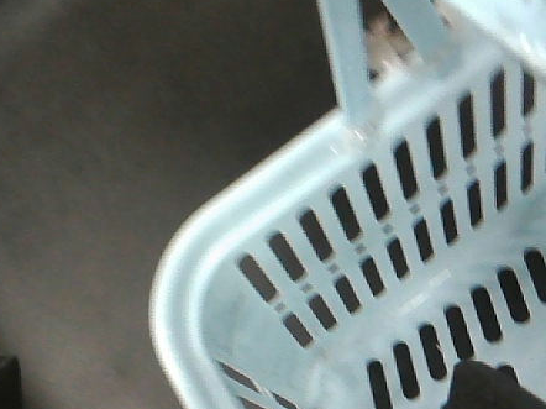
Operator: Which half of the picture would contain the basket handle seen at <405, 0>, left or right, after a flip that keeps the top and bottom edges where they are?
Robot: left
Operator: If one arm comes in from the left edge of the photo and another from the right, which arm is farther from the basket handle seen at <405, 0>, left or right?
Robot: left
